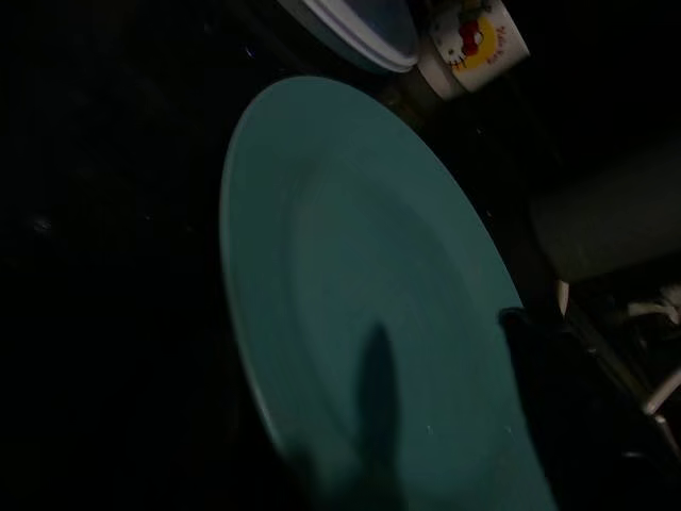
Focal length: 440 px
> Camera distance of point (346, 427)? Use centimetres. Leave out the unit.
12.4
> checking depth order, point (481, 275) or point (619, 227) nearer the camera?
point (481, 275)
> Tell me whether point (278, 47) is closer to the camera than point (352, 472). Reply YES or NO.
NO
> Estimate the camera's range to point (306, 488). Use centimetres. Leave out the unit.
9.0
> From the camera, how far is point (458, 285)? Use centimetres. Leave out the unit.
22.7
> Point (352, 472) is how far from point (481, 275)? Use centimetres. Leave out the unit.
15.7
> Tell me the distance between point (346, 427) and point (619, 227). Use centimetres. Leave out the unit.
41.4
